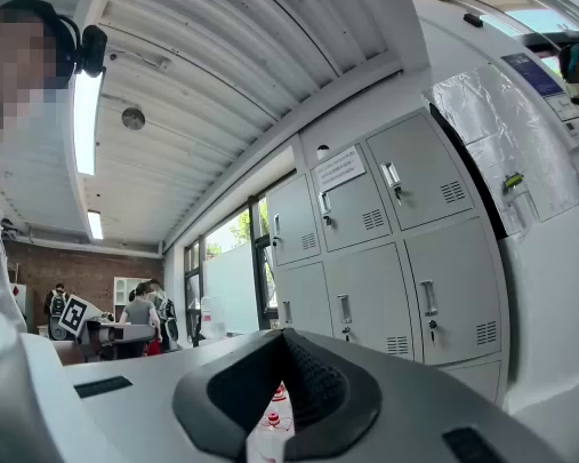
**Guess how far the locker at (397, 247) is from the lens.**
about 52.9 centimeters

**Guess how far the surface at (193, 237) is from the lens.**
about 340.4 centimeters

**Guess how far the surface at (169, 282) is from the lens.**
about 355.2 centimeters

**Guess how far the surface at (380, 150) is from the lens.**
about 62.2 centimeters

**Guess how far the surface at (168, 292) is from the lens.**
about 355.0 centimeters

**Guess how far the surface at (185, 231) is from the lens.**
about 328.2 centimeters

